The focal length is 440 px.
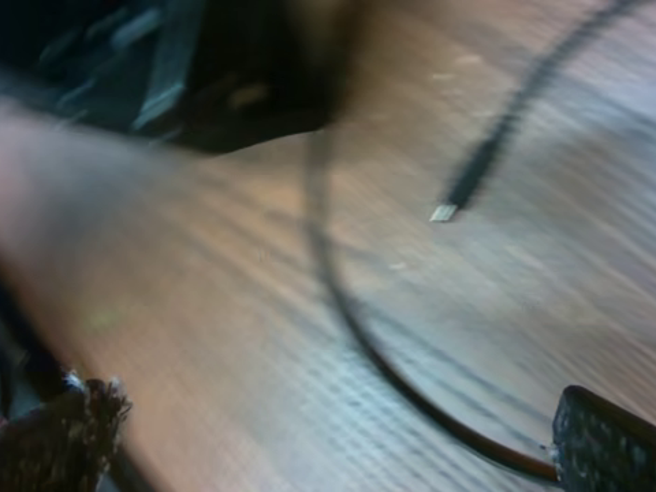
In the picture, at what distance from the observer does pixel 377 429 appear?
18.8cm

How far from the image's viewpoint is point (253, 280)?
21.6 centimetres

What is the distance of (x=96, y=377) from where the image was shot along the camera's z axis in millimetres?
291

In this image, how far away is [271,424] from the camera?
0.716ft

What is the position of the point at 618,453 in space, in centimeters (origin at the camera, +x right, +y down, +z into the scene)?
(5.0, 3.5, 7.4)

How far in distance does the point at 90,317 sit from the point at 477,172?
0.254 m

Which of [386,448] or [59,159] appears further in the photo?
[59,159]

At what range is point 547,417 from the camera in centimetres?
15.3

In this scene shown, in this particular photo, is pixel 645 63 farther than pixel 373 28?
No

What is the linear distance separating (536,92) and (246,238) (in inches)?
5.45

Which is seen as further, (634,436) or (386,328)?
(386,328)

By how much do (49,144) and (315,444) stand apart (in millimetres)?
253

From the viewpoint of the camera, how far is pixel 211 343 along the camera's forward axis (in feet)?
0.769

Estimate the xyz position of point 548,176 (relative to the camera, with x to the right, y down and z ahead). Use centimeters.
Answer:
(7.4, -2.3, 14.7)

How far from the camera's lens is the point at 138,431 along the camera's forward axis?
273mm

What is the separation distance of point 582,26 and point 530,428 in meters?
0.137

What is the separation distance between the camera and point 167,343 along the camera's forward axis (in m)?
0.253

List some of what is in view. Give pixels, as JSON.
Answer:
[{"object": "cable", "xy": [360, 335]}]
